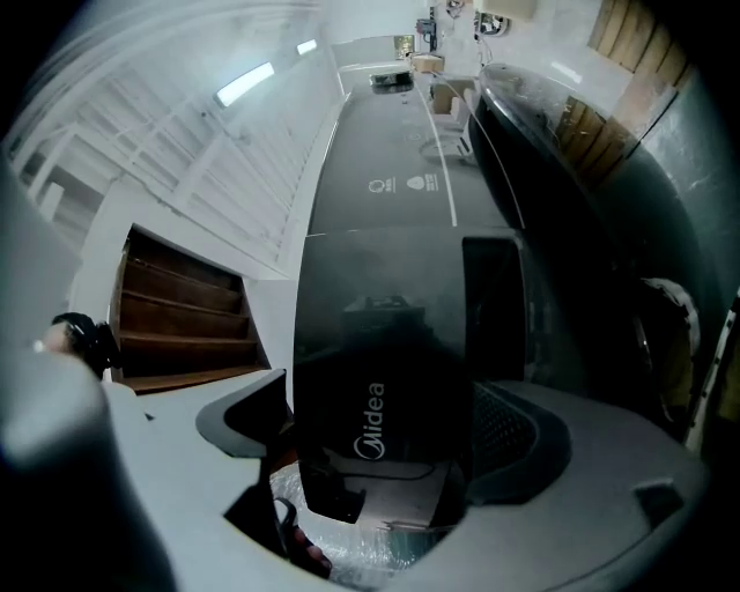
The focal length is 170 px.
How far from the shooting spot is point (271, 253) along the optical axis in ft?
7.770

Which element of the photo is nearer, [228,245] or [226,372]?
[226,372]

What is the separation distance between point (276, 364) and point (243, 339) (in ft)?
1.429

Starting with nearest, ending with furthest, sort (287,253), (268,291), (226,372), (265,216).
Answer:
(226,372)
(268,291)
(265,216)
(287,253)

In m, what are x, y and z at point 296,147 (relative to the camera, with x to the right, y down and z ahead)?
(-1.385, -2.713, 2.578)

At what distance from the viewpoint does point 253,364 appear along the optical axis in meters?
1.386

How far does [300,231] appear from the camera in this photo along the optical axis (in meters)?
2.841

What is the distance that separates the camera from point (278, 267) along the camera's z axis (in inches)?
89.47

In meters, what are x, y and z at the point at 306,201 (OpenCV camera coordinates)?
(-1.203, -1.714, 2.990)

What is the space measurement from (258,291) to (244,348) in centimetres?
64.8

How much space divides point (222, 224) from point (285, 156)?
1784 mm

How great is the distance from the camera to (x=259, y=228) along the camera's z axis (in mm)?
2085

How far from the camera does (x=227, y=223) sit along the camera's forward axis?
1552 mm

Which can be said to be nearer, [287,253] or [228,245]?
[228,245]

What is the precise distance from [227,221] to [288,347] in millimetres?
1541

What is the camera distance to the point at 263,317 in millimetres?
1615

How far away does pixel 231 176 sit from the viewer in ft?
4.833

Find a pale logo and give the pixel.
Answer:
(377, 393)
